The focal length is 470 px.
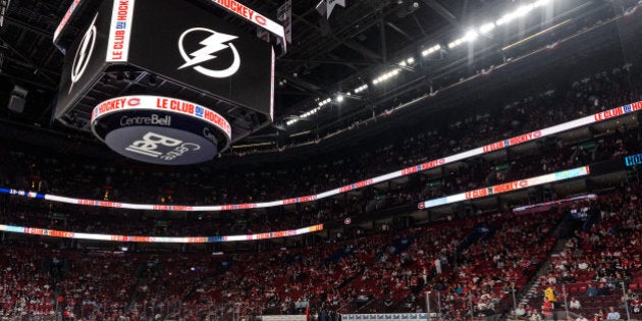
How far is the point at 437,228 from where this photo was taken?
3366 centimetres

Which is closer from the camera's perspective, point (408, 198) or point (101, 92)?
point (101, 92)

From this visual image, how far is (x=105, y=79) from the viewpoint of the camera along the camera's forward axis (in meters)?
12.1

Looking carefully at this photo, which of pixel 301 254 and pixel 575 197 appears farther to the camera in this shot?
pixel 301 254

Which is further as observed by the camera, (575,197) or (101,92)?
(575,197)

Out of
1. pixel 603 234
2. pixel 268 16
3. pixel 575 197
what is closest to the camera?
pixel 268 16

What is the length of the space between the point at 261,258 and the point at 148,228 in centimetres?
1211

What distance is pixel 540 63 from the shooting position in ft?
102

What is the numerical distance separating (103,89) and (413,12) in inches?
609

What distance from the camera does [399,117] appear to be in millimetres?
39031

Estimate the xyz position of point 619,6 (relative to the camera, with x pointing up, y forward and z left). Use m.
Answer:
(1.46, 4.48, -2.83)

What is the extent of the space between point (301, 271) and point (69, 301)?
55.7 ft

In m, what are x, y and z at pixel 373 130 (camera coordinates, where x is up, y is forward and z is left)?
(2.64, 42.16, -4.68)

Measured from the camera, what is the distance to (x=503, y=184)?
30.6 m

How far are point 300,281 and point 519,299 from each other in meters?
22.4

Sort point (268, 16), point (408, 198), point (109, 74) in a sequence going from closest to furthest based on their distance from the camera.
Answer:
1. point (109, 74)
2. point (268, 16)
3. point (408, 198)

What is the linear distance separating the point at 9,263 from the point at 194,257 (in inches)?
606

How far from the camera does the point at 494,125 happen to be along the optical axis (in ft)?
117

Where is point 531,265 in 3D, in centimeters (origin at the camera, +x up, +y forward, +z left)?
(-518, 2333, -1039)

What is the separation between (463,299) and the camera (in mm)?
15508

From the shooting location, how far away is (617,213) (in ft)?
79.5

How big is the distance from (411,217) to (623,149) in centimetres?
1656

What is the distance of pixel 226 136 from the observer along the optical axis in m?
14.0
